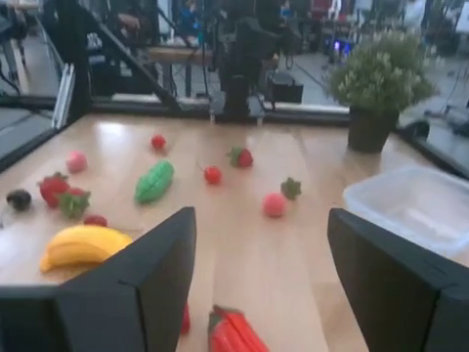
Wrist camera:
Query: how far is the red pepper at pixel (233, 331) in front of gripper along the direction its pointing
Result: 74 mm
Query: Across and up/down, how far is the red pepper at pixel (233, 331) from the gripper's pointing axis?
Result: 6 mm to the left and 126 mm down
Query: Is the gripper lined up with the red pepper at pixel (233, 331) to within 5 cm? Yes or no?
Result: no
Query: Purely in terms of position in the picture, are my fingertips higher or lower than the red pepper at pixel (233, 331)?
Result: higher
